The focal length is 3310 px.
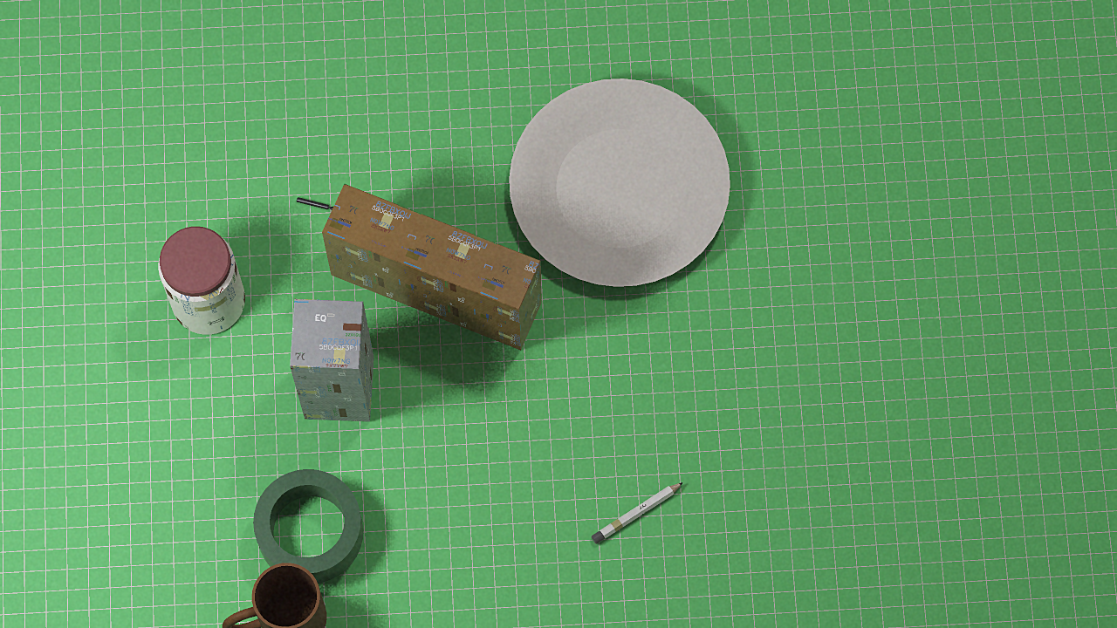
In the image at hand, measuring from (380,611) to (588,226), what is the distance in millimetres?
468

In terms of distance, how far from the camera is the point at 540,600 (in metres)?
3.388

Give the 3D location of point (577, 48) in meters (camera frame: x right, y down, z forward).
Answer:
(0.020, -0.287, 3.570)

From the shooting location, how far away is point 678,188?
3.517m

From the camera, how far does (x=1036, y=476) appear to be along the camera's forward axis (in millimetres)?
3427

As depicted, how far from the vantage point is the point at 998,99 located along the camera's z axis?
11.652ft

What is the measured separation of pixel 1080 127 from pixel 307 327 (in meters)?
0.877

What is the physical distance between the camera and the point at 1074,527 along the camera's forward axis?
3411 millimetres

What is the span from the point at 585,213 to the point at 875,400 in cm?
36.5

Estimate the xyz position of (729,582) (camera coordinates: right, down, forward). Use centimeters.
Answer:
(17.6, 27.5, 339.4)

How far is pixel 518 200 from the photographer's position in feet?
11.465

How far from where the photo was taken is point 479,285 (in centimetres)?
334.0

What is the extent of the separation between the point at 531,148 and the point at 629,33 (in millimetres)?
176

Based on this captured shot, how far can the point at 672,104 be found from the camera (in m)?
3.528

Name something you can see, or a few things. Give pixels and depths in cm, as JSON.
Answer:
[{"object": "mug", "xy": [283, 600], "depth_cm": 338.4}]
